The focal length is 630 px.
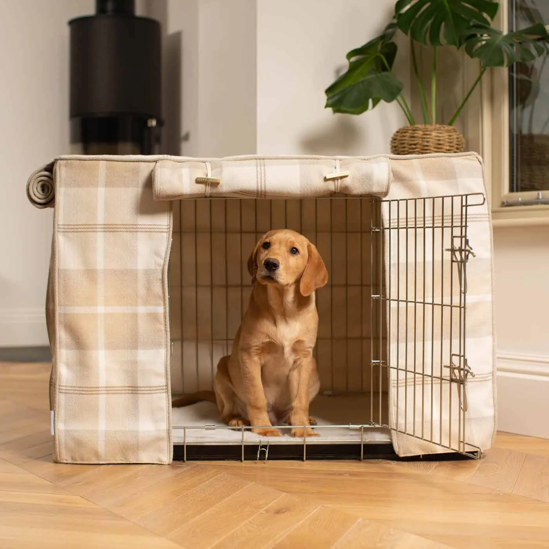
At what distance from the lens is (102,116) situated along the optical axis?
366 cm

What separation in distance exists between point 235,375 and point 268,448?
13.4 inches

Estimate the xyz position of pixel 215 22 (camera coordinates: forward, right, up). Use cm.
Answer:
(334, -31, 132)

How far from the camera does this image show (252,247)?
2859 millimetres

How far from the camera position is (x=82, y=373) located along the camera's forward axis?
1.96 metres

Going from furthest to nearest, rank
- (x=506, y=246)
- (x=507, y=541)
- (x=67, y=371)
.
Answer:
(x=506, y=246) > (x=67, y=371) > (x=507, y=541)

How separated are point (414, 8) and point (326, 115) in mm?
601

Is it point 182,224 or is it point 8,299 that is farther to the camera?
point 8,299

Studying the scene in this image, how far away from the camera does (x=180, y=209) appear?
2807 mm

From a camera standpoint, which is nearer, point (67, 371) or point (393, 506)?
point (393, 506)

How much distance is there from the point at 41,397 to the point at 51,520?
5.13ft

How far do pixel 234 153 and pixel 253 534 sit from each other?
204 cm

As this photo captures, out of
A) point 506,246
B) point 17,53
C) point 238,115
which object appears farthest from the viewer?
point 17,53

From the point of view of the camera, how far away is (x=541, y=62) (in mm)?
2512

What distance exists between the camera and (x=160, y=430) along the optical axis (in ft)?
6.42

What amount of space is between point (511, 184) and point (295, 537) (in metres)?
1.75

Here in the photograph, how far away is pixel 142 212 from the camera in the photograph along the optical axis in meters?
1.96

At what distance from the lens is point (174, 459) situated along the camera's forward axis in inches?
80.3

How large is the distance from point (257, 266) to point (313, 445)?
63 centimetres

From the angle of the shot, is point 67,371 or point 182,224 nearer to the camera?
point 67,371

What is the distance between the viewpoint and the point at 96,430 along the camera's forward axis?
1.95 metres

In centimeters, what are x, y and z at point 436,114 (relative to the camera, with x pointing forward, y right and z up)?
(296, 76, 75)

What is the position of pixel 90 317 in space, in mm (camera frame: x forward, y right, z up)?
(1960, -568, -134)
